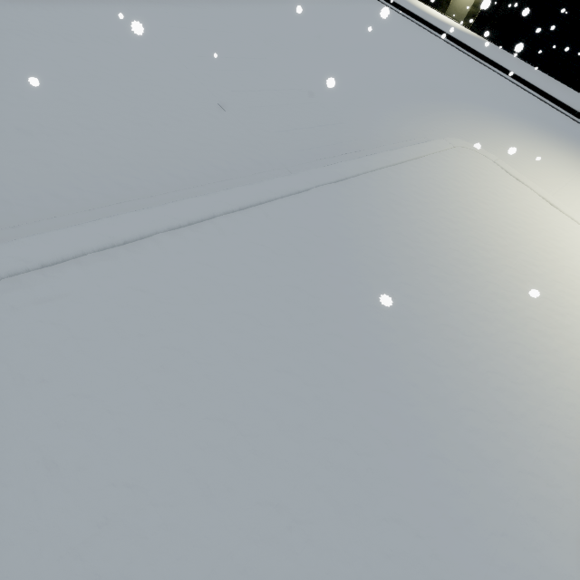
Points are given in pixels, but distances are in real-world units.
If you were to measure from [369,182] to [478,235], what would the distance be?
1900 millimetres

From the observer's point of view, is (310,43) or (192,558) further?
(310,43)

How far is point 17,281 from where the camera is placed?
227 centimetres

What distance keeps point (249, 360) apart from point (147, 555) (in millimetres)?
1293

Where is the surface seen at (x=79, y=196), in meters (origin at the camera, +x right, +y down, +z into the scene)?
(-2.33, -1.04, 3.20)

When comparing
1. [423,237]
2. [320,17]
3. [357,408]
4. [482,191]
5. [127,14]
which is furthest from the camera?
[320,17]

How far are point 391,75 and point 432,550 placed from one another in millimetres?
11298

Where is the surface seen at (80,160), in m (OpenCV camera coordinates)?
(-2.53, -1.56, 3.50)

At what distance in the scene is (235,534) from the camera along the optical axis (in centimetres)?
177

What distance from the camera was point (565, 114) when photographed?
42.8ft

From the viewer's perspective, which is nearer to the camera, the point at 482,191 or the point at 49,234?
the point at 49,234

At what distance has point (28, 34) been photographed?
4.75 metres

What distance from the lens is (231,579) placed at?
167 cm

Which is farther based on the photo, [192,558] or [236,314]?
[236,314]

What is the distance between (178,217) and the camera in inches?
119

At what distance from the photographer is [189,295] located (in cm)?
260

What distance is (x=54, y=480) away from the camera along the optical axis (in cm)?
170

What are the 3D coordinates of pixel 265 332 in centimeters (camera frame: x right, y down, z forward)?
(-22, 38, 260)

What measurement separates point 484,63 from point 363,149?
14.7 m

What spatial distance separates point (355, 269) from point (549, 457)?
8.23ft

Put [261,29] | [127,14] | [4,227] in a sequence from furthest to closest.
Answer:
[261,29]
[127,14]
[4,227]

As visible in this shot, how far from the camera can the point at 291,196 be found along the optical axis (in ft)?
12.5

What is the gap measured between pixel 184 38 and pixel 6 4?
300cm
